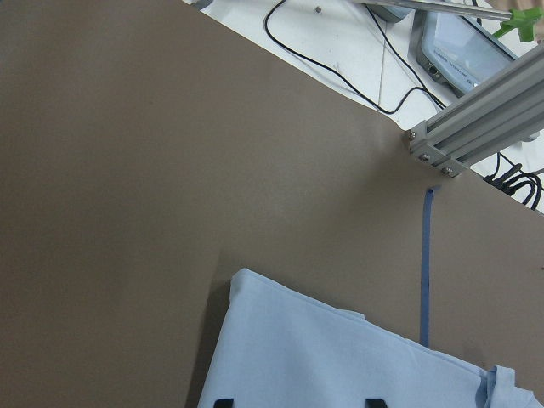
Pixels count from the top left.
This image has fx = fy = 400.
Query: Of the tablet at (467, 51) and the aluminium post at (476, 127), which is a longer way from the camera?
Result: It's the tablet.
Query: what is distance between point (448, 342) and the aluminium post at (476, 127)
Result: They're about 198 millimetres apart.
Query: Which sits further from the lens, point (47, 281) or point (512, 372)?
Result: Point (512, 372) is more distant.
